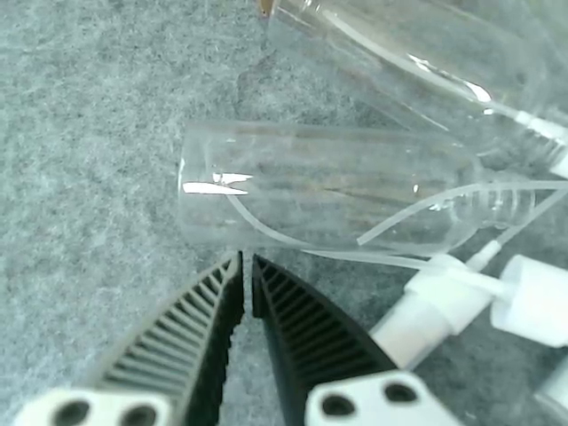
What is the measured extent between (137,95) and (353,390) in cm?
15.4

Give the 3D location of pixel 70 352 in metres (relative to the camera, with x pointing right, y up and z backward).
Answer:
(-0.085, -0.054, -0.161)

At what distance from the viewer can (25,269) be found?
0.555 feet

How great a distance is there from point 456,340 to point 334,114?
10.0cm

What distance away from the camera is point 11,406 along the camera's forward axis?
159 mm

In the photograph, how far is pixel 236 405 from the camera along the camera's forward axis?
15.5 centimetres

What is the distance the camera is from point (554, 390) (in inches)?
5.14

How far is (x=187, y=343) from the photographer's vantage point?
93 mm

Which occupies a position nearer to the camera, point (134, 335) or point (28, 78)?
point (134, 335)

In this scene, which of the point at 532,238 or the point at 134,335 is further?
the point at 532,238

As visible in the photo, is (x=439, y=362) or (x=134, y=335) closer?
(x=134, y=335)

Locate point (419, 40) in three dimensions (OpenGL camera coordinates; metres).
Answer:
(0.053, 0.069, -0.156)

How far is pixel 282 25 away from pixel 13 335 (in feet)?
0.56

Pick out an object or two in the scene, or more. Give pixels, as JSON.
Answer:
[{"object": "clear bottle", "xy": [328, 200]}]

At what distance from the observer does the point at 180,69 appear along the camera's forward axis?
176 millimetres

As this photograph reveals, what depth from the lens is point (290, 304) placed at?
110mm

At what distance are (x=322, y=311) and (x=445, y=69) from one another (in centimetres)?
10.6

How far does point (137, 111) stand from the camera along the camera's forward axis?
0.17 m
